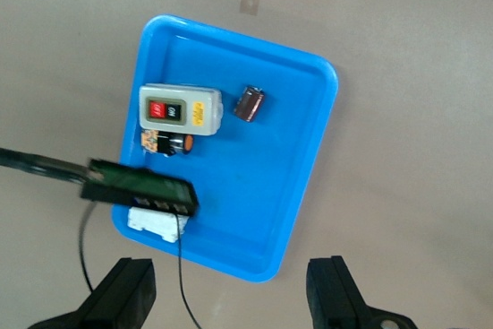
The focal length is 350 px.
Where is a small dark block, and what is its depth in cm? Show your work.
Pixel: (250, 103)
Edge pixels: (241, 118), (257, 89)
Size in the image = √((257 - 241)² + (118 - 89)²) = 33 px
True size ≈ 4.3 cm
Distance from the camera = focal length · true size / size in the image = 350 · 4.3 / 33 = 45.6 cm
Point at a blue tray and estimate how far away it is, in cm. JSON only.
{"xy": [304, 151], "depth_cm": 45.5}
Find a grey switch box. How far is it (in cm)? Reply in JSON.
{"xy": [179, 110], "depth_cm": 43.9}
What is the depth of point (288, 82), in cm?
45.9
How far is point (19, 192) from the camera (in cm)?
58.2
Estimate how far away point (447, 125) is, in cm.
43.8
